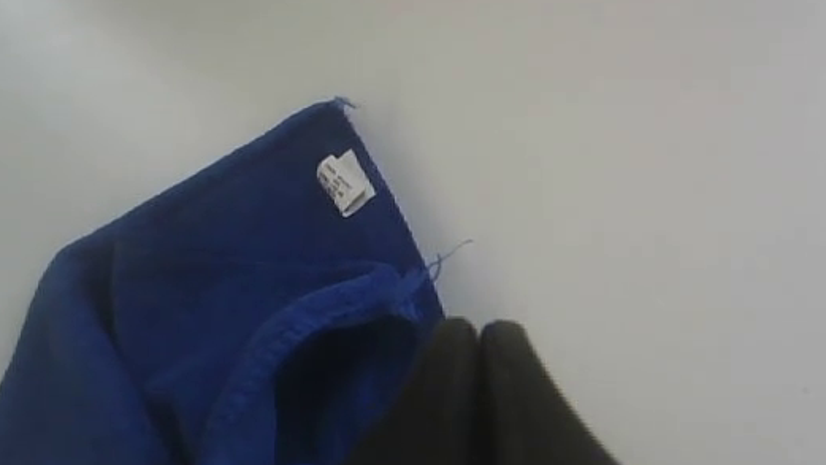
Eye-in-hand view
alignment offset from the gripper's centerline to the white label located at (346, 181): left 0.05 m, down 0.05 m
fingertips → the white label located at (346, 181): 0.22 m
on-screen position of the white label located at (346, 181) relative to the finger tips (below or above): above
